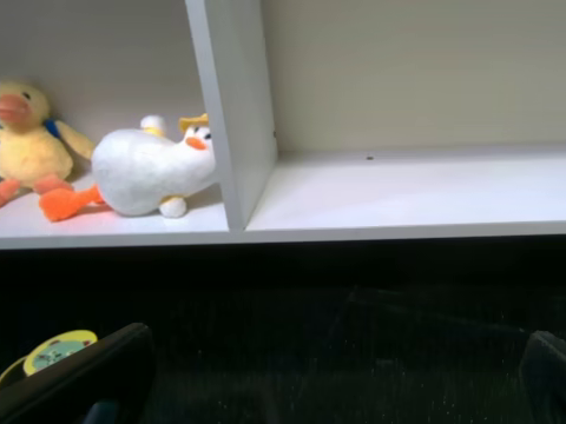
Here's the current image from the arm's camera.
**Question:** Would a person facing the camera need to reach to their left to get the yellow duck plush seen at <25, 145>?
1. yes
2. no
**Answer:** 2

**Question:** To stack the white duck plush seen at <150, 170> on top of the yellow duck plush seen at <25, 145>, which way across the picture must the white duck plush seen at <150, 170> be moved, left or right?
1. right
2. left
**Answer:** 2

